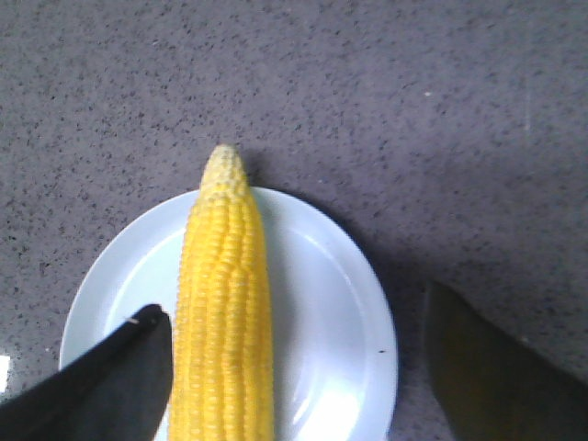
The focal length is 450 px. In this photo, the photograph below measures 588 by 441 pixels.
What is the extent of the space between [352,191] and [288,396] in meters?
0.117

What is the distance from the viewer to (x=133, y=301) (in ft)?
0.882

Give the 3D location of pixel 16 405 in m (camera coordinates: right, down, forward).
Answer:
(-0.044, 0.031, 0.072)

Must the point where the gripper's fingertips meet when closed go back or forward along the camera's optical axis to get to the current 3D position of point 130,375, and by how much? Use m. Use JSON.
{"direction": "back", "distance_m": 0.025}

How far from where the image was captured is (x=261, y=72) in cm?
29.0

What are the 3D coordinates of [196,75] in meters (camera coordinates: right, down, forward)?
(-0.062, -0.088, 0.299)

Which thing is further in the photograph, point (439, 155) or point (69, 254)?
point (69, 254)

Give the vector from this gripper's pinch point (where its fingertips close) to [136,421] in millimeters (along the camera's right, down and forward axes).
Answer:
(-35, 12, -22)

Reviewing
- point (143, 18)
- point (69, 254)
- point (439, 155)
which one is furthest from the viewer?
point (143, 18)

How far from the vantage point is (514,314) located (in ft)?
0.753

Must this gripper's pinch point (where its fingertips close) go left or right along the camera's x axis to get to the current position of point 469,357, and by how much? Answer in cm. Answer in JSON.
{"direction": "right", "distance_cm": 3.3}

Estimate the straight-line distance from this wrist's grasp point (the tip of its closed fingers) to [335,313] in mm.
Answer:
132

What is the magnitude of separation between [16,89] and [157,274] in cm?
18.0

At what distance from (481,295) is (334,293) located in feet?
0.247

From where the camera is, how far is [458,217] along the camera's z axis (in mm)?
246

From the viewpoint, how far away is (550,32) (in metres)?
0.257

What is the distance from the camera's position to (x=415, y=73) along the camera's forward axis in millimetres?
268

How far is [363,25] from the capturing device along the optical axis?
0.926ft

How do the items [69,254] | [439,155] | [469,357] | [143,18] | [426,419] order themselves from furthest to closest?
[143,18] > [69,254] > [439,155] > [426,419] > [469,357]

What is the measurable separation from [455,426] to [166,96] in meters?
0.262

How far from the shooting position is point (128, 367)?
90 millimetres

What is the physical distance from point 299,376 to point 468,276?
10.4 centimetres

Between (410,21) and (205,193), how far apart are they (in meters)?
0.164

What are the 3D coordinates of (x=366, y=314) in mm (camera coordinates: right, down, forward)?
(39, 54, 235)

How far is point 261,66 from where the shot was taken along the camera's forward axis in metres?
0.291

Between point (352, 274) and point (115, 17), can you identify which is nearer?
point (352, 274)

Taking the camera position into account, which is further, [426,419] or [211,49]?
[211,49]
